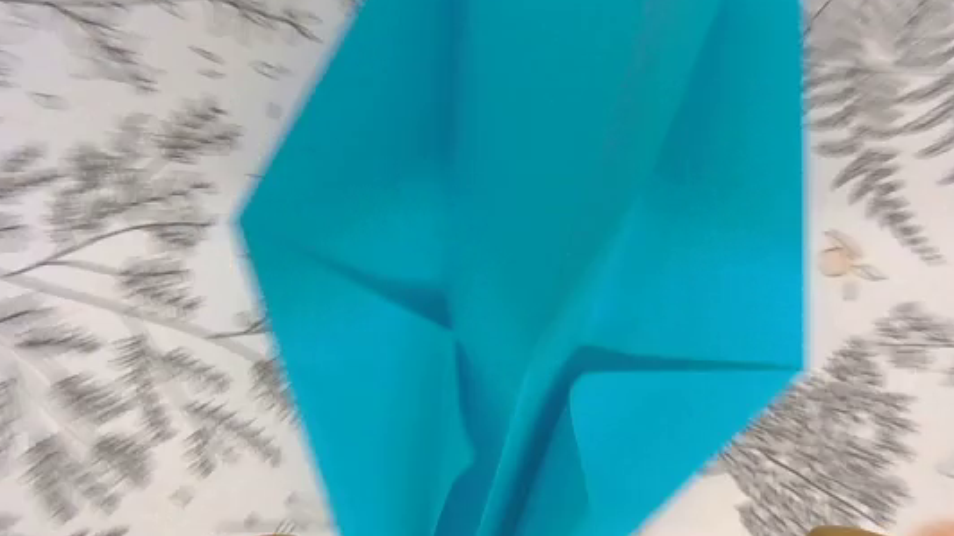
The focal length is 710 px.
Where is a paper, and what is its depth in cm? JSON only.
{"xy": [522, 221], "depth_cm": 16.0}
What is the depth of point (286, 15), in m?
0.168
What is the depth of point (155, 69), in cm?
16.7
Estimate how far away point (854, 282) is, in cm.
18.2
